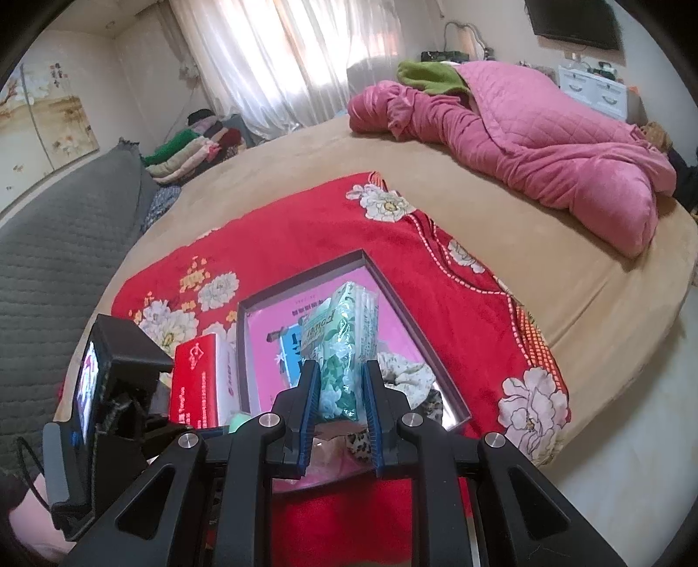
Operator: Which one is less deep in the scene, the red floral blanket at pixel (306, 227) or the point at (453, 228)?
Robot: the point at (453, 228)
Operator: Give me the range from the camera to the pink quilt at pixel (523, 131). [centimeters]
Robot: 43.8 centimeters
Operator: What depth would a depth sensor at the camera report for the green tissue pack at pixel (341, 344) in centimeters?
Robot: 12.1 centimeters
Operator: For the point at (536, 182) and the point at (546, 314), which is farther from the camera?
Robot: the point at (536, 182)
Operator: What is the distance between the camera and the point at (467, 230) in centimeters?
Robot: 43.8 centimeters
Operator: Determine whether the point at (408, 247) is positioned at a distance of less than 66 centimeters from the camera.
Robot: yes
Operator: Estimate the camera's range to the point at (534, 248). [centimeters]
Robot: 36.2 centimeters
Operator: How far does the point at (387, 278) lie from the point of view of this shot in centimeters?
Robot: 40.0 centimeters
